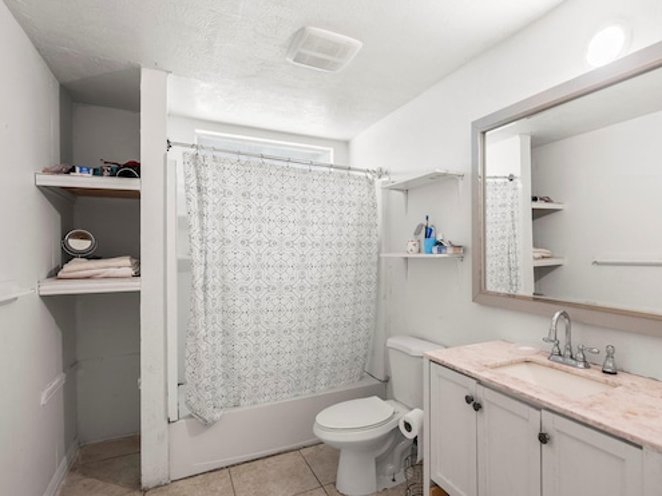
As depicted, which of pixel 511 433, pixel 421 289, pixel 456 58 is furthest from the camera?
pixel 421 289

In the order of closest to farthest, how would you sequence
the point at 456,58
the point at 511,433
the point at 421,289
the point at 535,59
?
the point at 511,433
the point at 535,59
the point at 456,58
the point at 421,289

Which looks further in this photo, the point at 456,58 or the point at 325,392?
the point at 325,392

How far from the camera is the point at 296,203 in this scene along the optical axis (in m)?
2.64

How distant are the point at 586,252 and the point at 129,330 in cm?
292

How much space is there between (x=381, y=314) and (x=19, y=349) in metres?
2.10

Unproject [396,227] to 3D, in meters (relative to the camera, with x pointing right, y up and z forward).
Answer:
(0.50, 0.15, 2.81)

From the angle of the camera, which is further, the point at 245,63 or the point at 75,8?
the point at 245,63

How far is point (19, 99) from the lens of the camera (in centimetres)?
190

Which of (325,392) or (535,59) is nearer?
(535,59)

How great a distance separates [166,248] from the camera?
89.4 inches

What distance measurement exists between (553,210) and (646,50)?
0.64 m

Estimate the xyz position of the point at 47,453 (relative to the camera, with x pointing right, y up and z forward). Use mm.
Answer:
(-1472, -1084, 2146)

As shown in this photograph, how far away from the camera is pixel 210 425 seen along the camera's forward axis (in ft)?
7.77

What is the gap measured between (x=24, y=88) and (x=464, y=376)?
2366mm

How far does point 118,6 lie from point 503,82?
175 cm

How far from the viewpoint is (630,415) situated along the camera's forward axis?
96cm

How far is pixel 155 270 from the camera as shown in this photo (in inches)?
88.3

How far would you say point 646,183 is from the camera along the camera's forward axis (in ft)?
4.09

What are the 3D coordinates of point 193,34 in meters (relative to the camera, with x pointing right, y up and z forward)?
(-0.64, 1.01, 1.92)

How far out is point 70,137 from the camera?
279cm

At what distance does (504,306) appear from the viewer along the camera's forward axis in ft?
5.86

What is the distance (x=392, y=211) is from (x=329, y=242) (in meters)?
0.55
